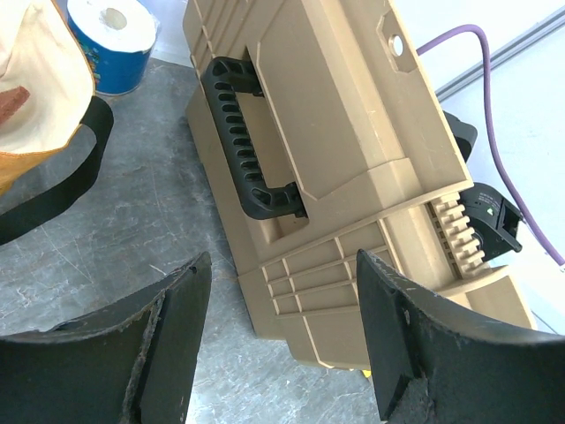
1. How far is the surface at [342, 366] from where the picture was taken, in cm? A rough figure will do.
29 centimetres.
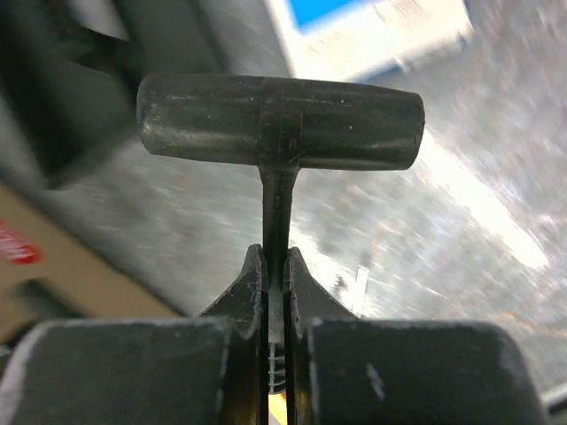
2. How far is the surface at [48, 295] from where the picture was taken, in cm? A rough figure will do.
21 centimetres.
